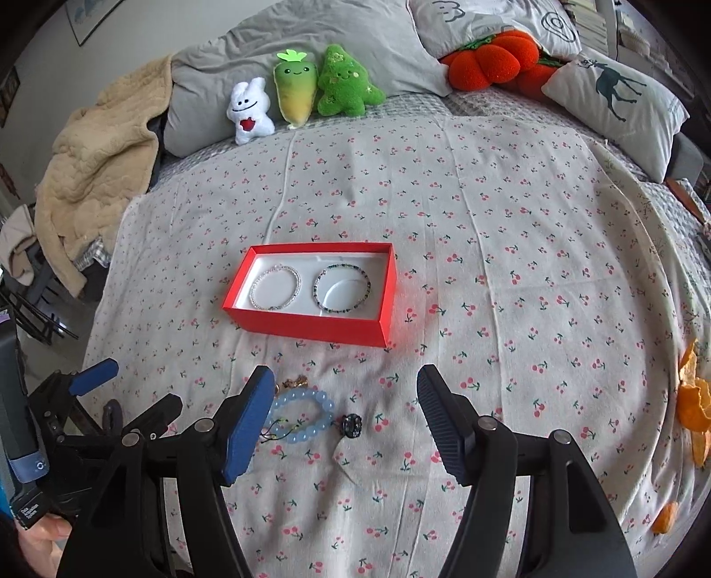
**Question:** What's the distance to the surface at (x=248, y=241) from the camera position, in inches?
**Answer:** about 16.0 in

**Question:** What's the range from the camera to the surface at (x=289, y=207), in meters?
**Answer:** about 0.425 m

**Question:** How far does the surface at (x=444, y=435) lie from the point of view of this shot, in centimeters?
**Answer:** about 7.9 cm

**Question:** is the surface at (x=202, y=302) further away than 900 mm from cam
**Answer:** no

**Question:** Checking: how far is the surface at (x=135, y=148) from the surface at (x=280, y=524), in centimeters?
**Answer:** about 108.1 cm

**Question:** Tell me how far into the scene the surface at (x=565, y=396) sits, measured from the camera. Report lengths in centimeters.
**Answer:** about 19.4 cm

